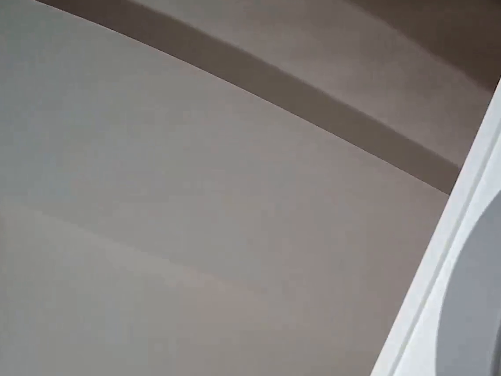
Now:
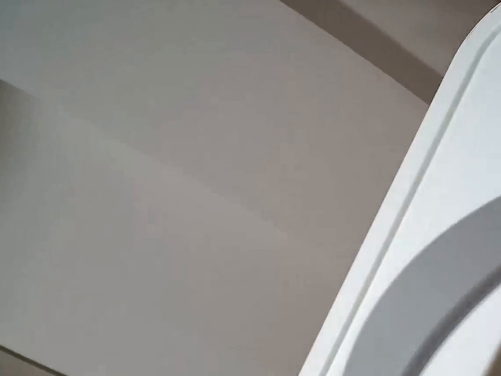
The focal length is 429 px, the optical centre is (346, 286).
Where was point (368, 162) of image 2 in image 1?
[320, 215]
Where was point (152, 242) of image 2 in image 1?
[121, 318]
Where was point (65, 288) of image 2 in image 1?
[40, 375]
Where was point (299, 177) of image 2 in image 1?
[256, 238]
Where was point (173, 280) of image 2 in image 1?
[146, 353]
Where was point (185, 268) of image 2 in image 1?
[157, 341]
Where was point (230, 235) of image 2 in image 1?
[198, 301]
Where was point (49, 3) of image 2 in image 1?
out of view
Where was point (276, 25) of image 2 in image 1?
[215, 99]
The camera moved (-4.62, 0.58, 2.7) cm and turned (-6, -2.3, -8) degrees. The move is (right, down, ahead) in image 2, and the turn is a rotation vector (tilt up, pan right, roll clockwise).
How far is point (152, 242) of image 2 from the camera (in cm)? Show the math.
In image 1: (121, 318)
Lens distortion: too large to triangulate
Estimated depth ≈ 126.4 cm
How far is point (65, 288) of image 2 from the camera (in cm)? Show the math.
In image 1: (40, 375)
Lens distortion: too large to triangulate
Estimated depth ≈ 125.2 cm
